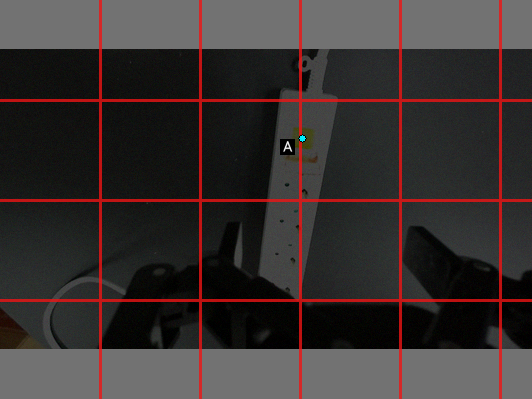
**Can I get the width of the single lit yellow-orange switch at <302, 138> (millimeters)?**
approx. 20 mm

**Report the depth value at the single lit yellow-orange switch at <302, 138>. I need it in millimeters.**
approx. 282 mm

